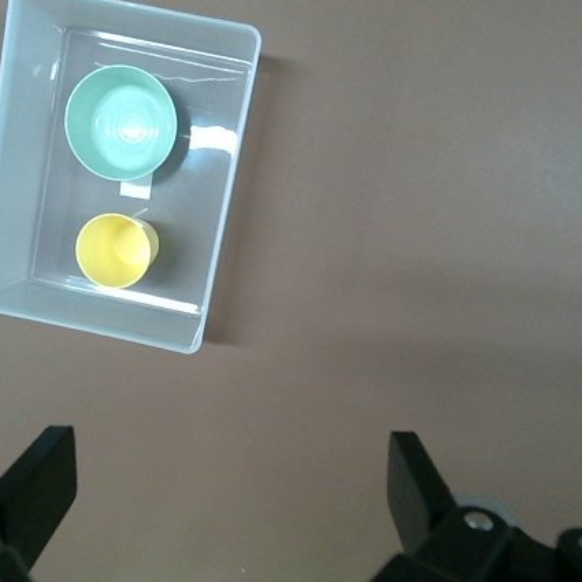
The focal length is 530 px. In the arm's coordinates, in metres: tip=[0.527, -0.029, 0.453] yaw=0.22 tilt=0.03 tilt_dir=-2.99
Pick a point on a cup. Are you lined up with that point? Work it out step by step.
Cup: pixel (118, 245)
Spot straight below the gripper: (272, 279)
Offset right in the picture: about -0.165 m
Offset up in the picture: about 0.044 m
Picture right, in the arm's axes = (cos(yaw), sin(yaw)) = (cos(0.22), sin(0.22)) = (0.976, 0.218)
Picture up, in the arm's axes = (-sin(yaw), cos(yaw)) = (-0.218, 0.976)
Move = offset right * picture right + offset up * picture up = -0.165 * (0.976, 0.218) + 0.044 * (-0.218, 0.976) = (-0.171, 0.007) m
Goal = tip + move = (0.527, -0.029) + (-0.171, 0.007) = (0.356, -0.022) m
Distance to move = sqrt((-0.171)^2 + 0.007^2) = 0.171 m
Lined up (within 0.02 m)? 0.171 >= 0.02, so no
